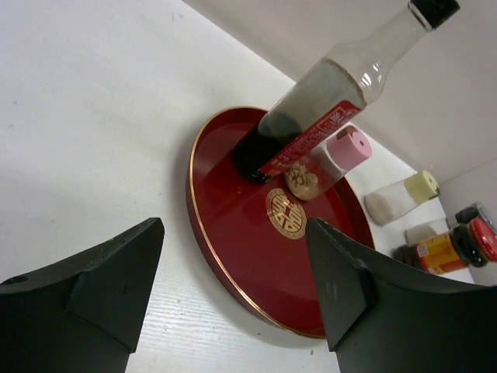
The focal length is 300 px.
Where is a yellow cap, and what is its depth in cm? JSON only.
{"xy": [422, 186], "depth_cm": 47.0}
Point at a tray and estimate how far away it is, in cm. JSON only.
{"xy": [249, 225], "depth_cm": 33.9}
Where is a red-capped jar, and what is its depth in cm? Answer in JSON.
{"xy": [470, 245], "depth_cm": 42.2}
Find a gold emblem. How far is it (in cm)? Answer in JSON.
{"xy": [285, 211], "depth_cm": 38.8}
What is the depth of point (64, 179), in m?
0.245
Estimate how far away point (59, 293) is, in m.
0.068
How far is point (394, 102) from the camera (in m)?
0.672
